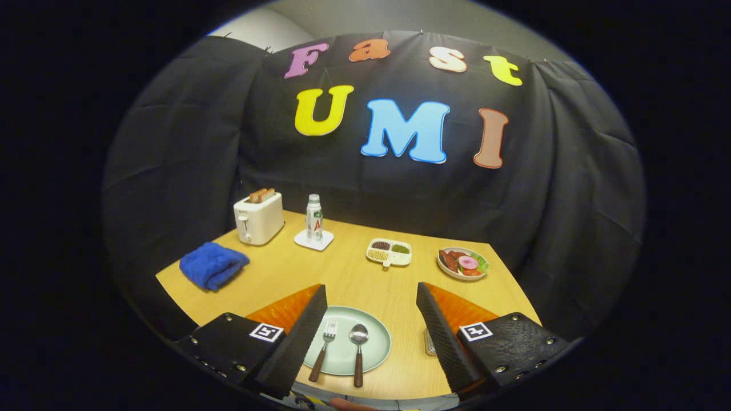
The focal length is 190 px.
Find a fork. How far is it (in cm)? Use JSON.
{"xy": [323, 349], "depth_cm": 26.1}
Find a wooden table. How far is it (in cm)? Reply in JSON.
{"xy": [342, 274], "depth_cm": 53.4}
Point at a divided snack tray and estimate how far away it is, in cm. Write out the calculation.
Location: (389, 252)
Endpoints: (366, 250), (411, 257)
Apparent size = sqrt((411 - 366)^2 + (257 - 250)^2) = 46 px
Physical size: about 16.2 cm
Distance from the camera = focal length * physical size / apparent size = 190 * 16.2 / 46 = 66.9 cm
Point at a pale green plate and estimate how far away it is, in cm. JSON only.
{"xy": [374, 342], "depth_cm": 29.5}
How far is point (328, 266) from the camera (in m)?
0.57
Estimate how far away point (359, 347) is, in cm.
27.9
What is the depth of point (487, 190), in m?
0.73
